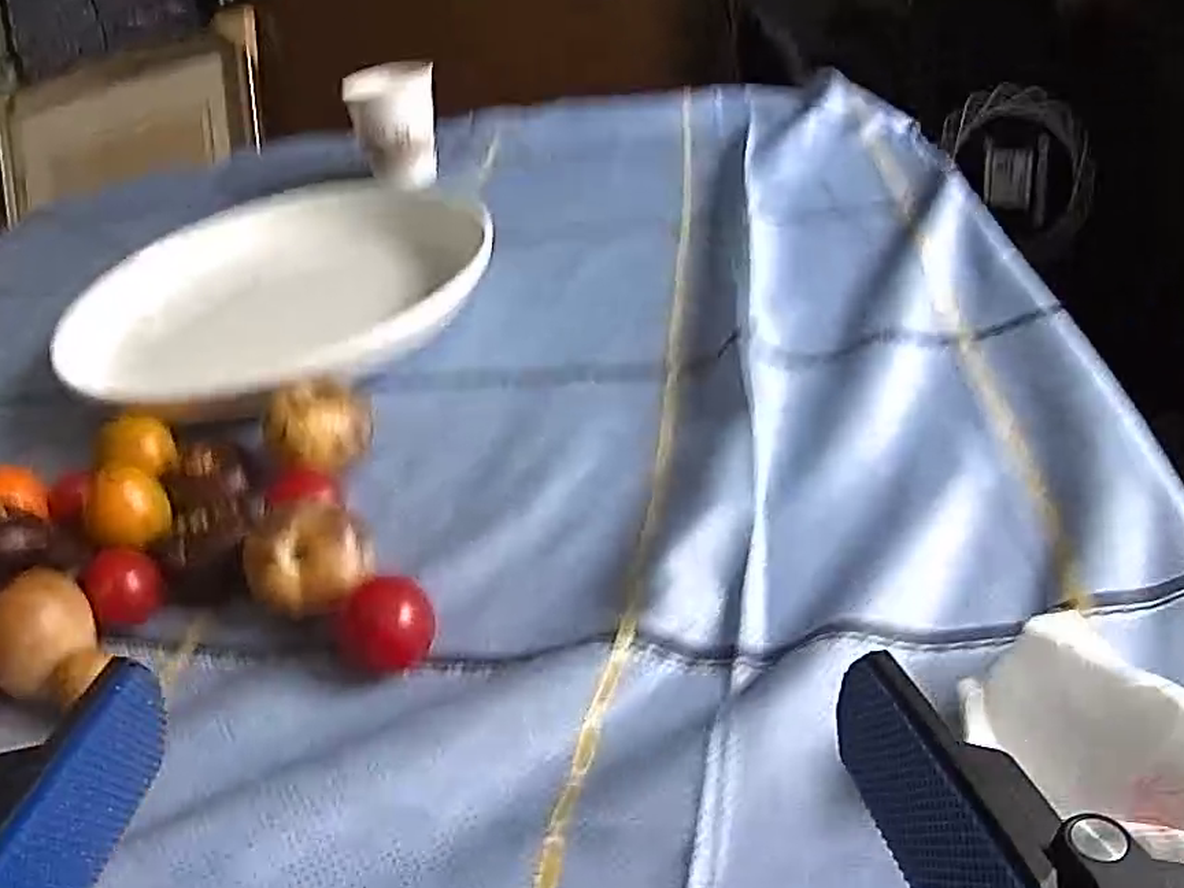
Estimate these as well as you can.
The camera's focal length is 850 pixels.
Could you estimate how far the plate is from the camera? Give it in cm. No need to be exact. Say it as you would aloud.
fifty centimetres

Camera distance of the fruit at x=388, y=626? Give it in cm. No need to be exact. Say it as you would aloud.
twenty-five centimetres

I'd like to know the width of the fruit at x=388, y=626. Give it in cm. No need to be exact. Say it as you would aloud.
three centimetres

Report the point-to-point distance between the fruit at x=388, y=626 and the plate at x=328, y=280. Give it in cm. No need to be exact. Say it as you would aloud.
thirty-one centimetres

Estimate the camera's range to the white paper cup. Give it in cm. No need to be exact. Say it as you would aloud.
sixty-two centimetres

